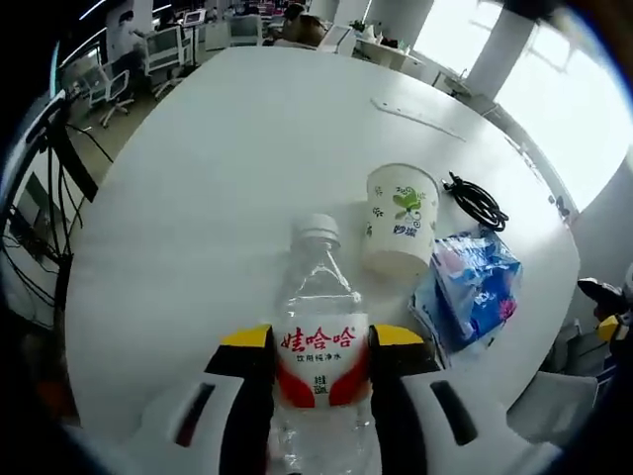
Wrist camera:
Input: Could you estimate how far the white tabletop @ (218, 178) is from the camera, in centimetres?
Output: 18.9 centimetres.
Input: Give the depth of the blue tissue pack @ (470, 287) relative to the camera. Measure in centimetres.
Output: Depth: 13.1 centimetres.
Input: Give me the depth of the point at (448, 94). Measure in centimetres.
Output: Roughly 205.9 centimetres from the viewpoint.
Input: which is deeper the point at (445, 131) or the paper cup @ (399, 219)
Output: The point at (445, 131) is the farther one.
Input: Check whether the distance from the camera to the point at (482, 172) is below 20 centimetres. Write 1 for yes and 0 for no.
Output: 0
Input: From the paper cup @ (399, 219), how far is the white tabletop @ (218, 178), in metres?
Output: ~0.174 metres
